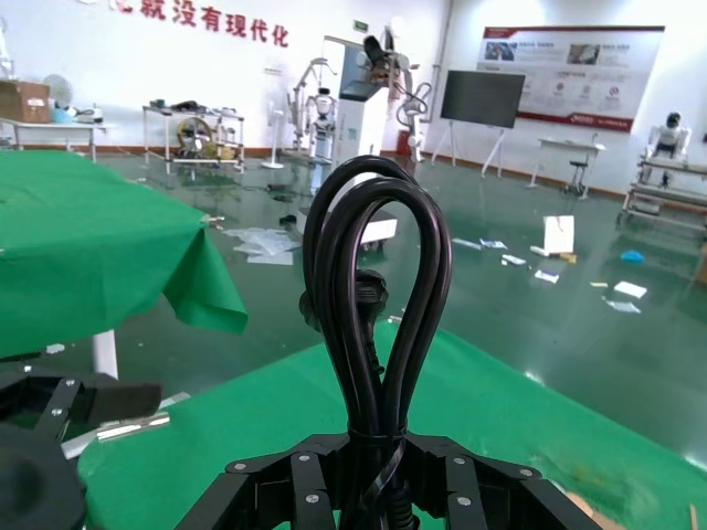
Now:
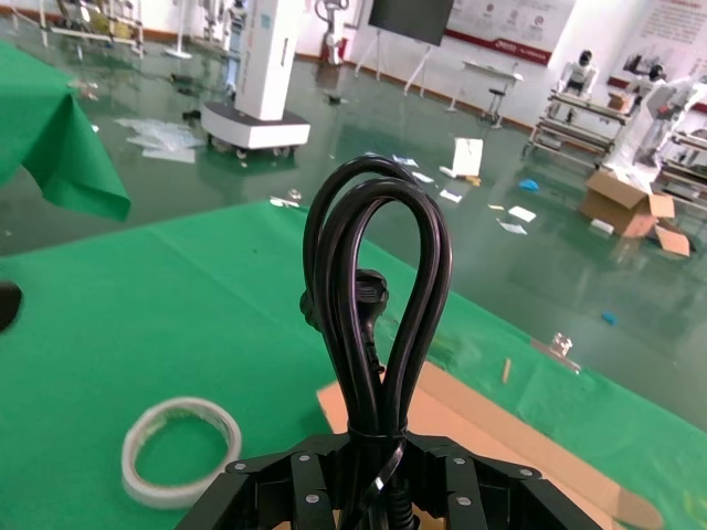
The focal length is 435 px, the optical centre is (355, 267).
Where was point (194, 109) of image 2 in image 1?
[289, 214]
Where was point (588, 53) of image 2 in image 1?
[675, 115]
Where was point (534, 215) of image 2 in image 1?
[644, 290]
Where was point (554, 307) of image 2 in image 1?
[691, 397]
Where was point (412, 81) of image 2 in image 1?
[489, 162]
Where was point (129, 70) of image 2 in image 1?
[232, 184]
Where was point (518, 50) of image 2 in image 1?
[596, 121]
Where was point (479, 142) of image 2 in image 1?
[570, 218]
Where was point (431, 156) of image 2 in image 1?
[518, 235]
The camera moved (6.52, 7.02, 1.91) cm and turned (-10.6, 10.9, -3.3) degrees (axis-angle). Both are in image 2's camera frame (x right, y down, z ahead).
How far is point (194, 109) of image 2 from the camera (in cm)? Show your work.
Same point in image 1: (289, 214)
Lens distortion: small
With the camera's turn undone = (289, 214) rotated by (10.6, -10.9, 3.3) degrees = (202, 118)
Disparity in y = 118 - 109 = 9 px, too small to triangulate
Estimated depth ≈ 361.8 cm
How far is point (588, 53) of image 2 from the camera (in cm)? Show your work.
Same point in image 1: (675, 115)
Lens distortion: small
With the camera's turn undone = (675, 115) rotated by (10.6, -10.9, 3.3) degrees = (590, 58)
Disparity in y = 58 - 53 = 5 px, too small to triangulate
Estimated depth ≈ 588.3 cm
